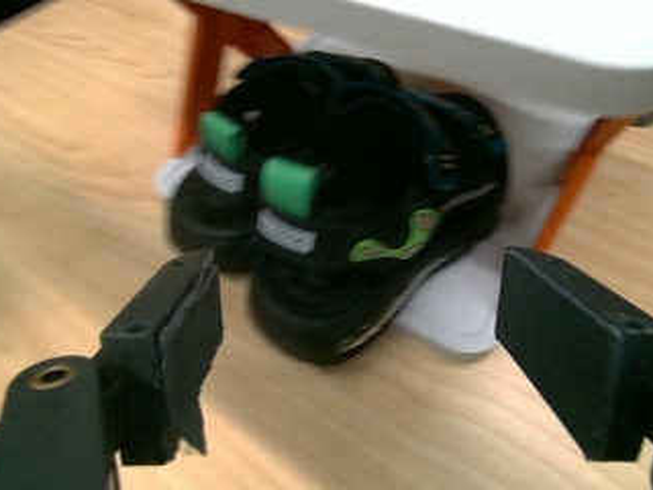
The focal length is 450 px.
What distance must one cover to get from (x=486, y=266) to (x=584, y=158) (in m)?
0.07

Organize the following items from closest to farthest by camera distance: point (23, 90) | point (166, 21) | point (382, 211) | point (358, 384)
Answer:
point (382, 211) < point (358, 384) < point (23, 90) < point (166, 21)

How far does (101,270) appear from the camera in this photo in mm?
271

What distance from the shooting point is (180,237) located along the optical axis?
0.823 feet

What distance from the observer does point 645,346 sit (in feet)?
0.22

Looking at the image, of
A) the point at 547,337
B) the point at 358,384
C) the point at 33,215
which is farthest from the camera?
the point at 33,215

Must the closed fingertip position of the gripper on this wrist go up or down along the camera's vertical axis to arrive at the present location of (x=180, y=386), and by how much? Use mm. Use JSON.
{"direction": "down", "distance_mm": 17}

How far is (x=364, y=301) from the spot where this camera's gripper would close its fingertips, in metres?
0.09

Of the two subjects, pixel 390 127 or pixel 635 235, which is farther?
pixel 635 235

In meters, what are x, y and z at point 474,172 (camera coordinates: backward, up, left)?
(-0.220, 0.036, -0.073)

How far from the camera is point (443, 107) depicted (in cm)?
21.8

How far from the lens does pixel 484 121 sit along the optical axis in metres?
0.23

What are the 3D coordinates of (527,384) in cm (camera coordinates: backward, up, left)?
(-22.3, -7.0, -10.1)

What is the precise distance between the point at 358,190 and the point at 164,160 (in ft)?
0.61

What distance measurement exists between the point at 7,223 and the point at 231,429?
0.702 feet

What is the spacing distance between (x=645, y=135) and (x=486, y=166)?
172 mm

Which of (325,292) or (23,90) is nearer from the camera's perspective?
(325,292)

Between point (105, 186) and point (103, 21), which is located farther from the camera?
point (103, 21)

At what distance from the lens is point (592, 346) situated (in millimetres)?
73

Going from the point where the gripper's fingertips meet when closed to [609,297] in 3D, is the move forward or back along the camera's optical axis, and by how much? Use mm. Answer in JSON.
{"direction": "back", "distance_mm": 36}

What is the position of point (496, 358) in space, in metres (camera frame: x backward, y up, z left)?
(-0.231, -0.059, -0.089)

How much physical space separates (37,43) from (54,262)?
27.2 cm

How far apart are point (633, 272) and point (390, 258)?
0.514 ft

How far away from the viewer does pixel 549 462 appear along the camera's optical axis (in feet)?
0.67

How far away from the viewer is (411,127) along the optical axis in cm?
19.3

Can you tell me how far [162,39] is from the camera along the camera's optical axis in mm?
412

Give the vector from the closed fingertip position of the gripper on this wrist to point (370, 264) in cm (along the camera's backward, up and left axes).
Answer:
(-8.3, -0.2, -1.2)
